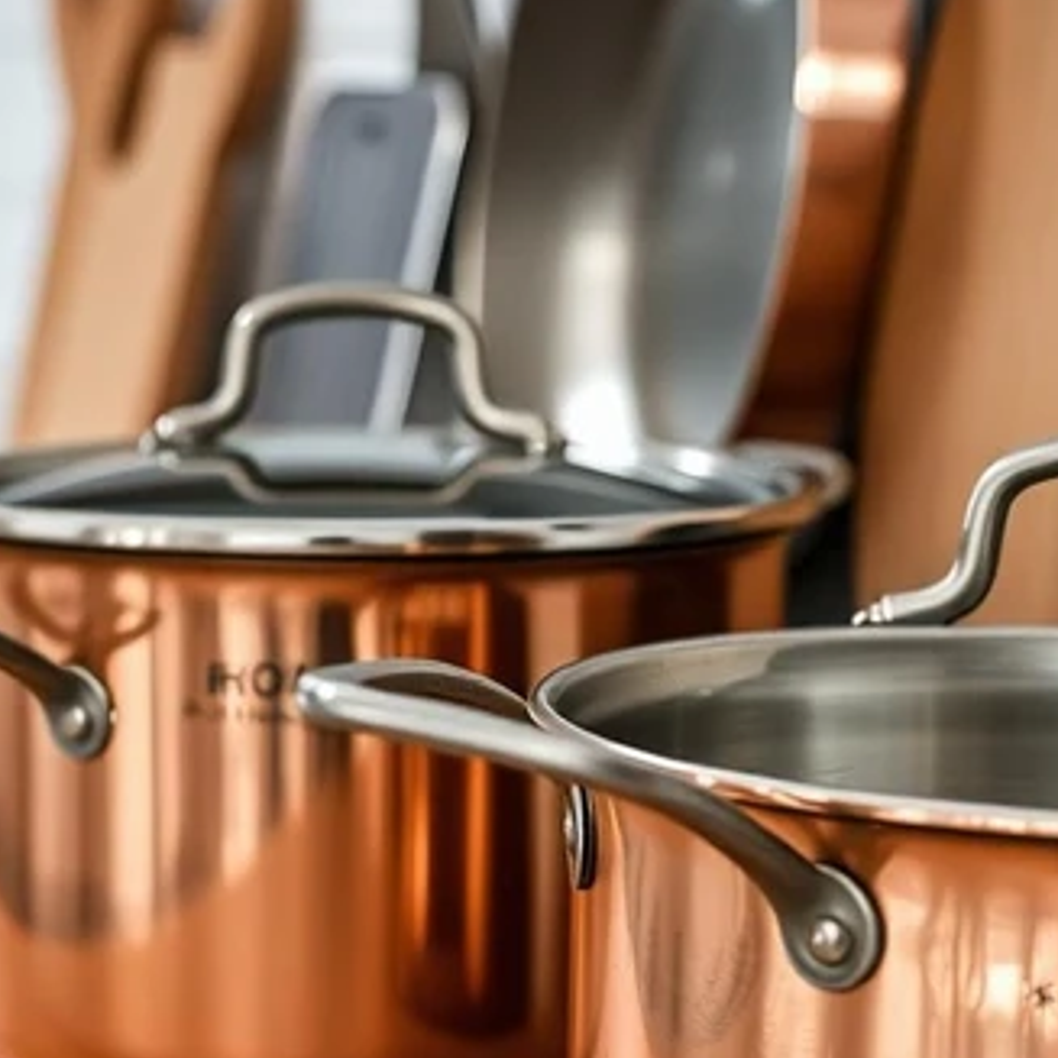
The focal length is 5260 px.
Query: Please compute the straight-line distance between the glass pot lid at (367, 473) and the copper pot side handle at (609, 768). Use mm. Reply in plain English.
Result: I'd say 325 millimeters.
